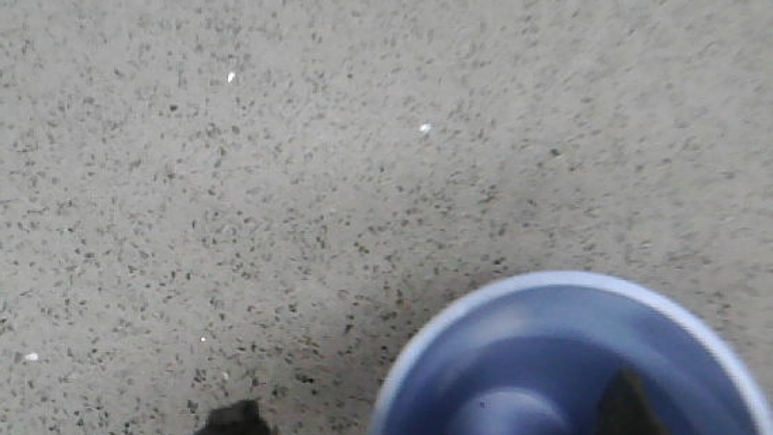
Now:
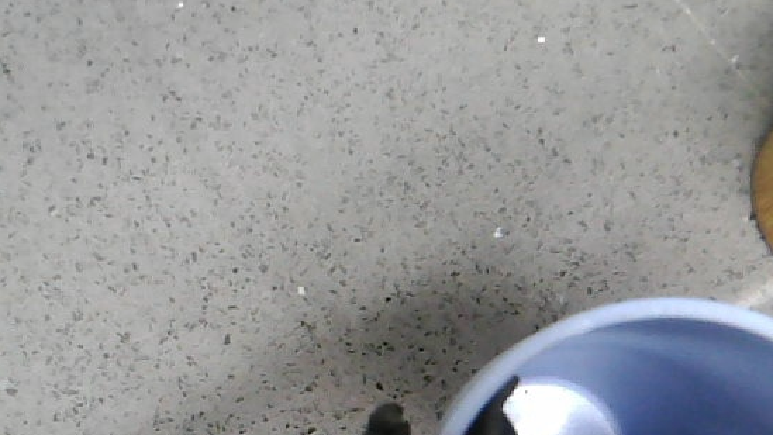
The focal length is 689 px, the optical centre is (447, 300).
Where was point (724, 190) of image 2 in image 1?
out of view
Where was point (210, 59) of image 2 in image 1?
out of view
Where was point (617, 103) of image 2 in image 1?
out of view
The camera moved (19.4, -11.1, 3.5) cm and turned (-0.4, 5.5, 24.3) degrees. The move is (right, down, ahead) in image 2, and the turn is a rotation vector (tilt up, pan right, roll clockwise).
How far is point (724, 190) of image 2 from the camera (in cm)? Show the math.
Match in image 1: out of view, so can't triangulate
Depth by eye ~ 24.7 cm
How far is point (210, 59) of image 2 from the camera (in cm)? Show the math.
Match in image 1: out of view, so can't triangulate
Depth by eye ~ 25.6 cm
